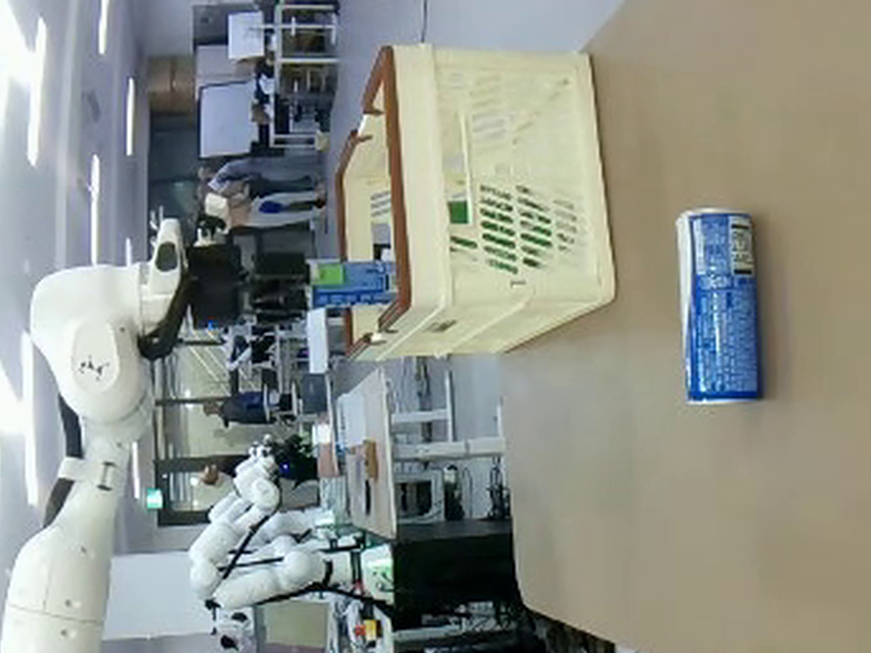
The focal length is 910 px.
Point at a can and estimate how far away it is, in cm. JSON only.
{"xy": [712, 235], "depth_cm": 59.2}
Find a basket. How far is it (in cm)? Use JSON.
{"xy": [468, 168], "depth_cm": 79.3}
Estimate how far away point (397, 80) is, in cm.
77.2
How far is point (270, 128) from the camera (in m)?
5.287
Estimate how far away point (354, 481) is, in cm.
329.3
